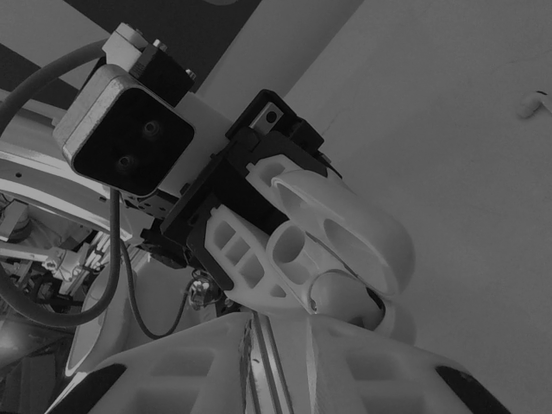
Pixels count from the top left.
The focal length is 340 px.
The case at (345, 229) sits 95 millimeters from the camera.
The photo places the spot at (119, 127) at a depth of 128 millimeters.
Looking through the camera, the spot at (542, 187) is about 252 millimeters away.
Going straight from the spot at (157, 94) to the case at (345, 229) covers 99 millimeters.
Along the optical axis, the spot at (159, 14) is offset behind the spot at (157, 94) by 449 millimeters.
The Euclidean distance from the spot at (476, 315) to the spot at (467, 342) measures 21 millimeters.
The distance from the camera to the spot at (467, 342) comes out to 243 millimeters.
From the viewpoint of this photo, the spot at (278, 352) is 377 millimeters away.
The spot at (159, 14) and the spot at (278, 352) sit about 584 millimeters from each other.
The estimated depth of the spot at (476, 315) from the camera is 247 millimeters.
